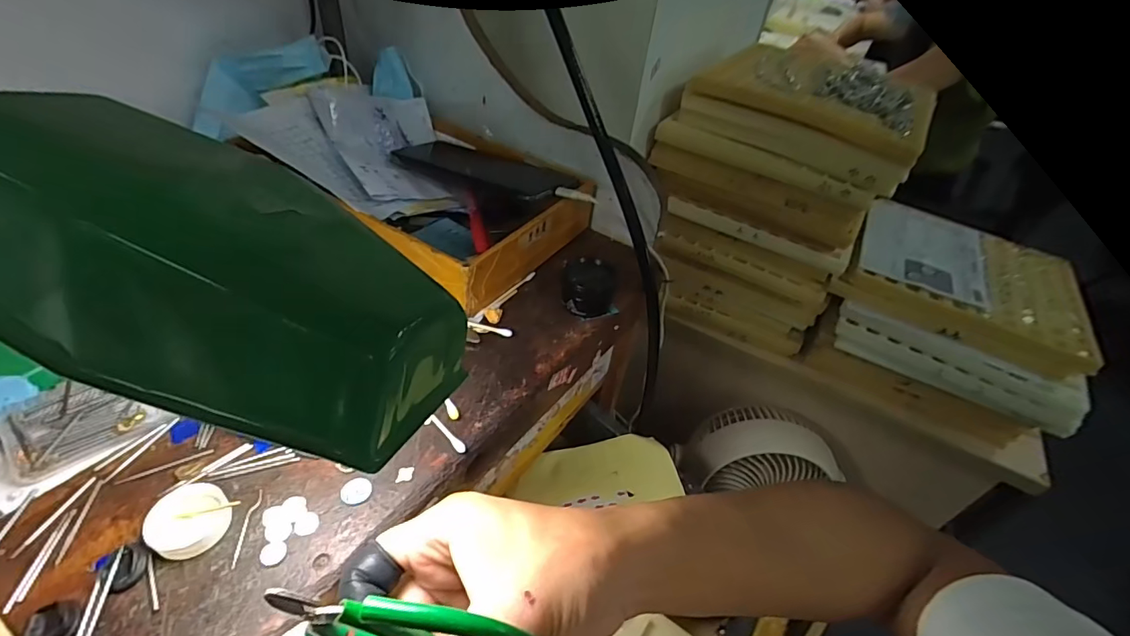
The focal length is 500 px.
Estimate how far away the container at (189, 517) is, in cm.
24.2
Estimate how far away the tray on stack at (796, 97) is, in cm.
62.2
